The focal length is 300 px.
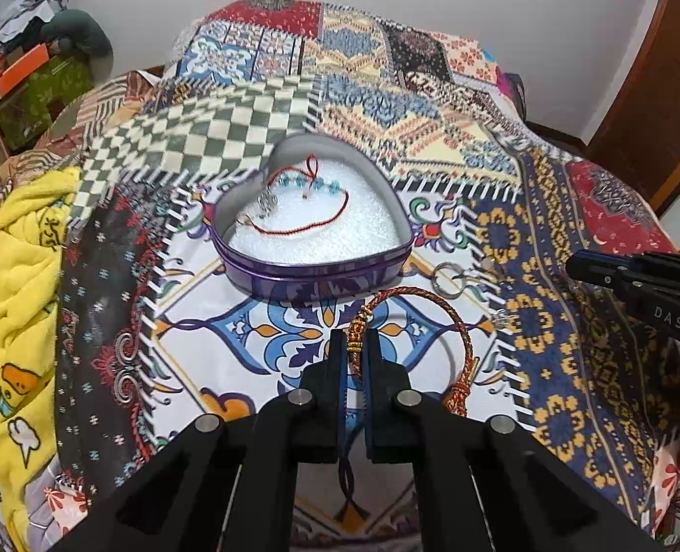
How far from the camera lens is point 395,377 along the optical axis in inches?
3.61

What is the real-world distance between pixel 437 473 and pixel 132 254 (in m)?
0.20

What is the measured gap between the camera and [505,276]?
0.602 feet

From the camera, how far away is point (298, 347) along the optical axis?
138mm

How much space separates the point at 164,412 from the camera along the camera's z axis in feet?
0.39

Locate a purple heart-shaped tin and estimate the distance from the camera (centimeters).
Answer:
(316, 281), 13.7 centimeters

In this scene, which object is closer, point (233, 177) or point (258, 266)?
point (258, 266)

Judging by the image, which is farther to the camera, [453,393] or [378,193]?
[378,193]

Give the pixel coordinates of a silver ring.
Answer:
(446, 281)

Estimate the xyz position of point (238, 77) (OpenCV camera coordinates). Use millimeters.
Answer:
(-163, -304, 373)

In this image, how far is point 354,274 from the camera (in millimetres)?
139

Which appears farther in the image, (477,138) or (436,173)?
(477,138)

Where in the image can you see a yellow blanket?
(14, 290)

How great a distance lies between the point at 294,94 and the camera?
0.21 meters

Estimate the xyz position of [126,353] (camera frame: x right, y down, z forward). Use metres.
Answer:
(-0.124, 0.046, 0.138)

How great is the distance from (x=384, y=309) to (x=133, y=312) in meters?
0.14

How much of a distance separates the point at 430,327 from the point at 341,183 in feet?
0.31

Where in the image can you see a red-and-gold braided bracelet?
[448,315]

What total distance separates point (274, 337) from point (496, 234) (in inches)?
6.63

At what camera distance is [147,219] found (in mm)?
167

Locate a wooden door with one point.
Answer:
[673, 72]

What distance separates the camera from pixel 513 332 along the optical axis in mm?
157

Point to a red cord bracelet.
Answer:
(306, 213)
